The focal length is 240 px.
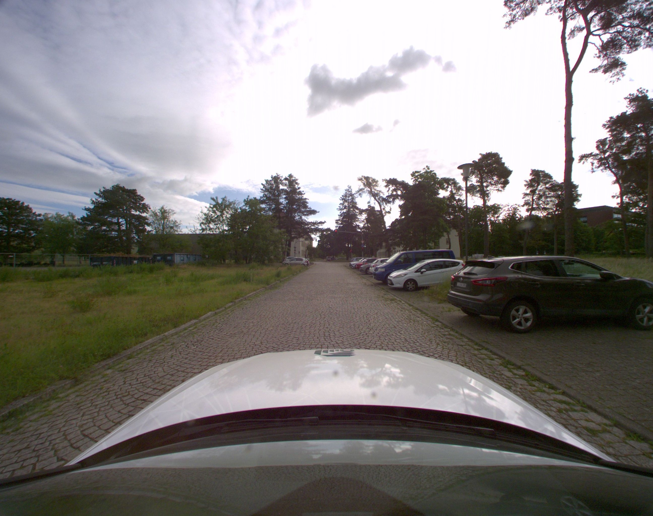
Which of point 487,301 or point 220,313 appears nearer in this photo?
point 487,301

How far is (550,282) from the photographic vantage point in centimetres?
506

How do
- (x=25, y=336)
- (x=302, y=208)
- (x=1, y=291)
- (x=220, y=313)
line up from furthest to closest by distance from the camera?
1. (x=302, y=208)
2. (x=1, y=291)
3. (x=220, y=313)
4. (x=25, y=336)

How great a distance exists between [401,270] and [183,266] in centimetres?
2481

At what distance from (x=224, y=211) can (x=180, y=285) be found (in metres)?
23.4

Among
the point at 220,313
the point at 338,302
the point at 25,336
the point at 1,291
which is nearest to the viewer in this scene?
the point at 25,336

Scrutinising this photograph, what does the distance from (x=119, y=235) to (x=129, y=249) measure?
4639 mm

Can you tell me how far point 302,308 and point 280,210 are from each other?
159 feet

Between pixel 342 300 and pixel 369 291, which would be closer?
pixel 342 300

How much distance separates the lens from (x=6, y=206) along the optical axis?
5976cm

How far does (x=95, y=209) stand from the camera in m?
52.2

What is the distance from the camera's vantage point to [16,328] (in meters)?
5.30

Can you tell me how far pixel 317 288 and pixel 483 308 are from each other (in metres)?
7.98

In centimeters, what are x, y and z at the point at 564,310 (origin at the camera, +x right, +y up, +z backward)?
(484, -109, -508)

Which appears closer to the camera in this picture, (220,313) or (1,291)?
(220,313)

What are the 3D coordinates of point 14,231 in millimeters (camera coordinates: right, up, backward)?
(-78511, 6098, -60551)

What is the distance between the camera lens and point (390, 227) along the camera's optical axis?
125 feet

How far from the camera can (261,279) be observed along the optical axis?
1428 cm

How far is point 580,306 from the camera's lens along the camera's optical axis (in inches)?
201

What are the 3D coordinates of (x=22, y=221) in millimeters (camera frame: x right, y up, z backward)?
(-74433, 8464, -59004)

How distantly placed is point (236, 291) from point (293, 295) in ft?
7.94

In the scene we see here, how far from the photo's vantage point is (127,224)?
55578 mm

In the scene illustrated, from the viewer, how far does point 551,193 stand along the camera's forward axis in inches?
2142
